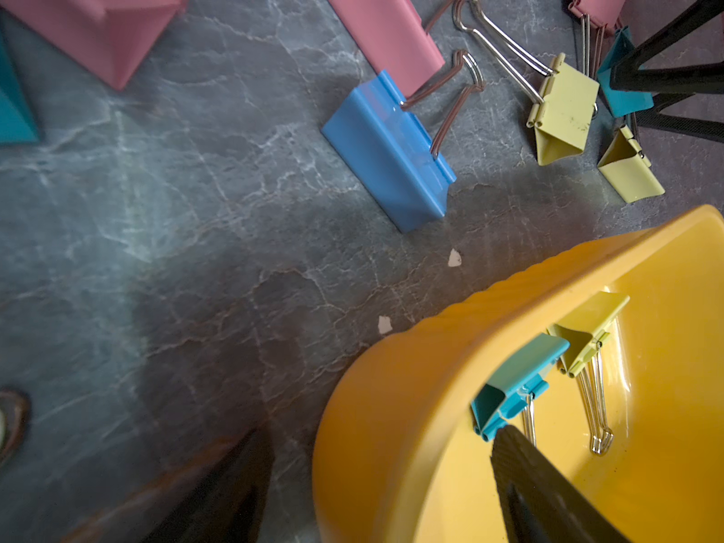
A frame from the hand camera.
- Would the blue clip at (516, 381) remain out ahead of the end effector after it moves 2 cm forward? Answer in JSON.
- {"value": true}
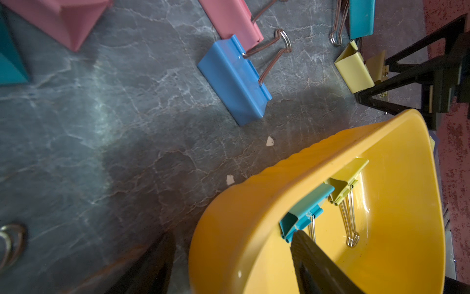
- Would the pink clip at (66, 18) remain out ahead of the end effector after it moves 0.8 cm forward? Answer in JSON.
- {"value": true}
